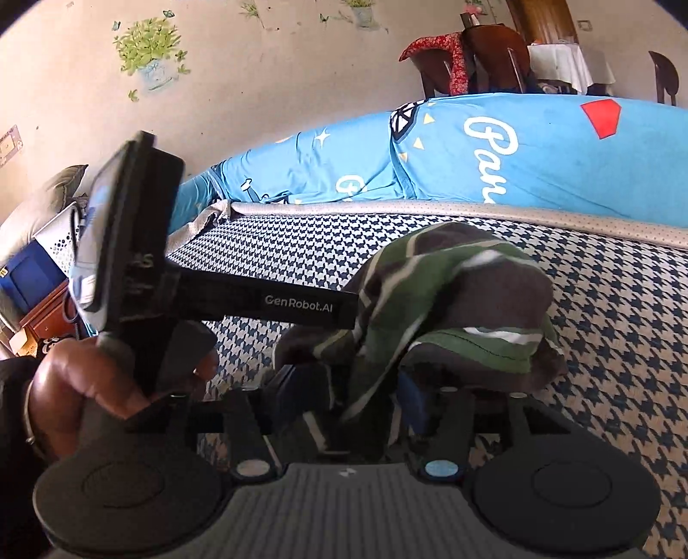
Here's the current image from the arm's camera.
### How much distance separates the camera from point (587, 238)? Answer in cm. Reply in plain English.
Maybe 30.5 cm.

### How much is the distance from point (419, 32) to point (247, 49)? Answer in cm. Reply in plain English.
Estimated: 117.9 cm.

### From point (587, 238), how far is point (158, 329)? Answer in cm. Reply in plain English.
About 43.1 cm apart.

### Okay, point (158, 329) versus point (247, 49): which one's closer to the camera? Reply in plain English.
Looks like point (158, 329).

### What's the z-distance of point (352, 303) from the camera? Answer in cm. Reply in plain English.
Looks like 15.6 cm.

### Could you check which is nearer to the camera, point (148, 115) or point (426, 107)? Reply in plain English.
The closer one is point (426, 107).

